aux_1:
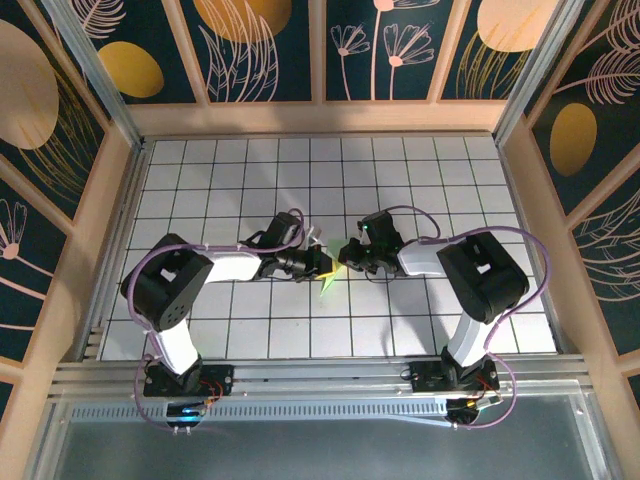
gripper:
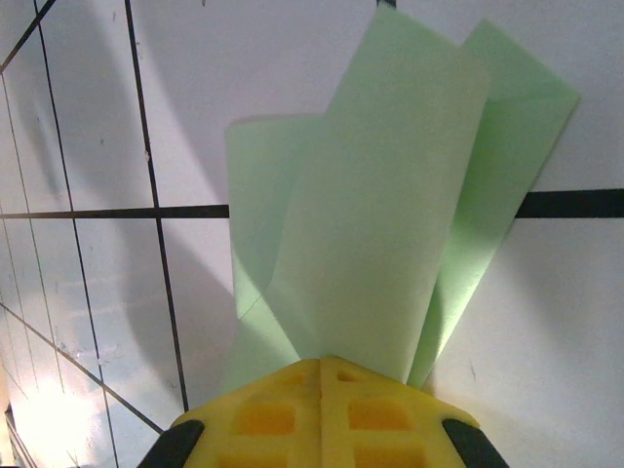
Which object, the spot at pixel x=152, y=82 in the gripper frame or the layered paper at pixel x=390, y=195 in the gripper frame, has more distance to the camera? Probably the spot at pixel x=152, y=82 in the gripper frame.
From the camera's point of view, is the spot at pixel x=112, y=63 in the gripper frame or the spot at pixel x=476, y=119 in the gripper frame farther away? The spot at pixel x=112, y=63 in the gripper frame lies farther out.
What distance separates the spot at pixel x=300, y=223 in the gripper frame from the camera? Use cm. It's roughly 8.9 cm from the lens.
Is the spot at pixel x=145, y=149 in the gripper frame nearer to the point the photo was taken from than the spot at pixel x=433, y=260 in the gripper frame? No.
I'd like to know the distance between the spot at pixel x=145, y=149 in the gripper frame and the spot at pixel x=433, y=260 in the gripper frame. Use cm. Roughly 11.5 cm.
